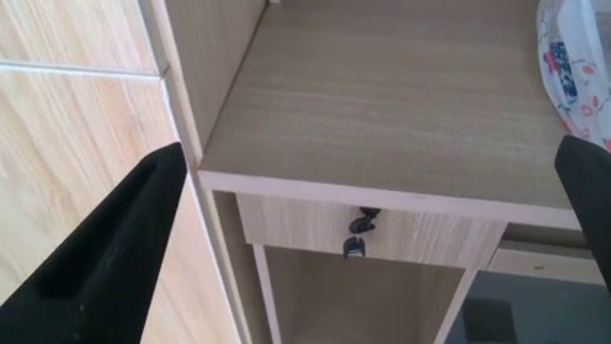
Q1. what is distance of the spot at pixel (x=298, y=127) to the camera
A rough figure will do. Reply in plain English.
A1. From the lens, the spot at pixel (x=298, y=127) is about 521 millimeters away.

Q2. what is distance of the spot at pixel (x=383, y=295) to the camera
A rough figure will do. Reply in plain English.
A2. From the lens, the spot at pixel (x=383, y=295) is about 996 millimeters away.

Q3. what is distance of the spot at pixel (x=441, y=317) to the camera
A rough figure will do. Reply in plain English.
A3. From the lens, the spot at pixel (x=441, y=317) is about 719 millimeters away.

Q4. what is distance of the spot at pixel (x=329, y=319) to the camera
A rough figure will do. Reply in plain English.
A4. From the lens, the spot at pixel (x=329, y=319) is about 967 millimeters away.

Q5. what is distance of the spot at pixel (x=153, y=6) to the camera
A rough figure will do. Reply in plain English.
A5. From the lens, the spot at pixel (x=153, y=6) is about 381 millimeters away.

Q6. what is distance of the spot at pixel (x=602, y=174) to the camera
A rough figure will do. Reply in plain English.
A6. From the lens, the spot at pixel (x=602, y=174) is about 109 millimeters away.

Q7. Give me the depth of the spot at pixel (x=13, y=40). A rough figure will do. Reply in plain English.
A7. The spot at pixel (x=13, y=40) has a depth from the camera of 411 millimeters.

